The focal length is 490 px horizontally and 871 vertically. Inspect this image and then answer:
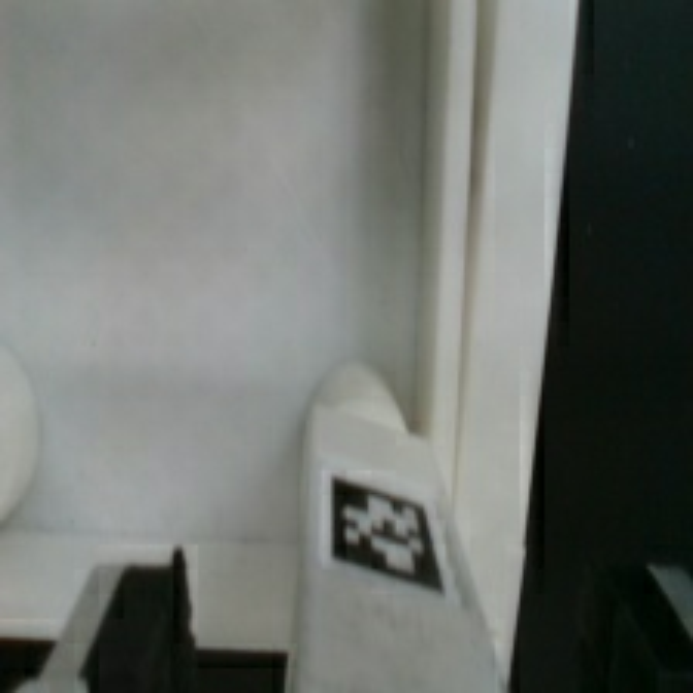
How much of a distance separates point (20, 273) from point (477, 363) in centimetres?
13.6

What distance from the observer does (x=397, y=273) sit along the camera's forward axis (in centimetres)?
15.5

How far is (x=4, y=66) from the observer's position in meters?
0.141

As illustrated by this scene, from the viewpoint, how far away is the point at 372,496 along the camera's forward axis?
0.102m

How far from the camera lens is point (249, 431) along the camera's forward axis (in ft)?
0.518

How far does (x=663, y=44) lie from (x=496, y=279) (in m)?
0.077

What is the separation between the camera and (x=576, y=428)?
16.5 cm

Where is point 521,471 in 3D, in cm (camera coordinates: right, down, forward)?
(4.7, 2.0, 13.5)

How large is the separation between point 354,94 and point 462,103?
0.120 feet

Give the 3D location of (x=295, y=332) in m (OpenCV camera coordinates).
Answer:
(-0.018, -0.002, 0.155)

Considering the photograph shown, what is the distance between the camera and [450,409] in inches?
5.22

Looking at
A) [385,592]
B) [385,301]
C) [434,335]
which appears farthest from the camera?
[385,301]

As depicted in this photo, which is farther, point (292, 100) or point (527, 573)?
point (527, 573)

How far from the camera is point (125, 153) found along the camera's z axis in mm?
146

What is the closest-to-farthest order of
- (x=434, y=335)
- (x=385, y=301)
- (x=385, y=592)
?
(x=385, y=592) → (x=434, y=335) → (x=385, y=301)

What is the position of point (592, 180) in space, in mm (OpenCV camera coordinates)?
(77, -29, 156)

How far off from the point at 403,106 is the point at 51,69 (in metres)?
0.103

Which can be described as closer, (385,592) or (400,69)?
(385,592)

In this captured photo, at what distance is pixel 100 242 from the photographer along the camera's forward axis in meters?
0.148

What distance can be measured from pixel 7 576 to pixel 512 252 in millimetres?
157

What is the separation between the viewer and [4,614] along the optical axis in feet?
0.468

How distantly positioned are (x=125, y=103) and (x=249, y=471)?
73 millimetres

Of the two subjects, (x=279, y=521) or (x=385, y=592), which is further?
(x=279, y=521)
